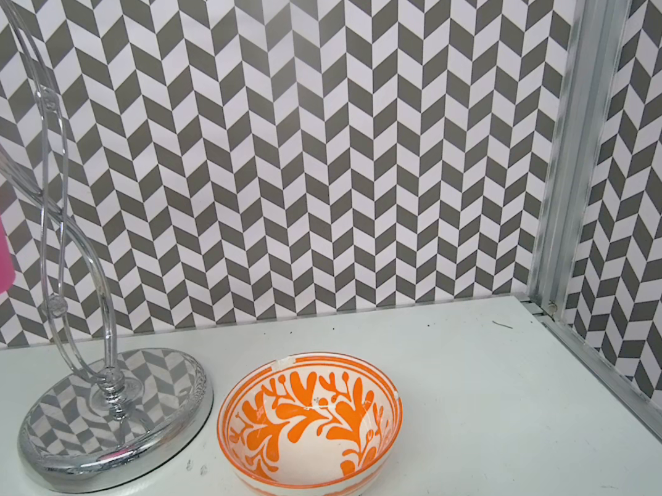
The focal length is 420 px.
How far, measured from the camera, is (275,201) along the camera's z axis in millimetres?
454

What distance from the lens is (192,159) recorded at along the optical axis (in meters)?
0.431

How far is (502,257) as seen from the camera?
1.677 ft

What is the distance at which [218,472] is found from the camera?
10.72 inches

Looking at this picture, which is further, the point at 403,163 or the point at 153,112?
the point at 403,163

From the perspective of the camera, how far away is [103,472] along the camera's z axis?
0.259 m

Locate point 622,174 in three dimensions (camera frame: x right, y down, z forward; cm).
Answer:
(27.5, -6.2, 42.3)

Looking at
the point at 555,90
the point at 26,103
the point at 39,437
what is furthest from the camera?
the point at 555,90

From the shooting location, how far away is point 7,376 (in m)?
0.396

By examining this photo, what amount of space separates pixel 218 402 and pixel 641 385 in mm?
386

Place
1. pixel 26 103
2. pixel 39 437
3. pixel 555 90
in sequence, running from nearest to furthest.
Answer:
pixel 39 437 < pixel 26 103 < pixel 555 90

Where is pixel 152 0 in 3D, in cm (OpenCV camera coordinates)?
(-16.1, -20.4, 38.9)

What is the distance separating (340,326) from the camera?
456mm

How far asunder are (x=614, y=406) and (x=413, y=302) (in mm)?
221

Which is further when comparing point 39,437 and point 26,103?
point 26,103

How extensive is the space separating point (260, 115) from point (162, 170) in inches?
4.47

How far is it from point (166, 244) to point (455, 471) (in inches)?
13.83

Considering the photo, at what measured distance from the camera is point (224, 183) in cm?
44.2

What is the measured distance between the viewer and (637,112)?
405 millimetres

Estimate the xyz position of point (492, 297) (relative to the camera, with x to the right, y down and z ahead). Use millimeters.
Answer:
(197, 60, 518)

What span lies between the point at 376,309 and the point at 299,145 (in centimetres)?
19.7

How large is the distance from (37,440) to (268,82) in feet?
1.158

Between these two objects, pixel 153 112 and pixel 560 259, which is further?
pixel 560 259
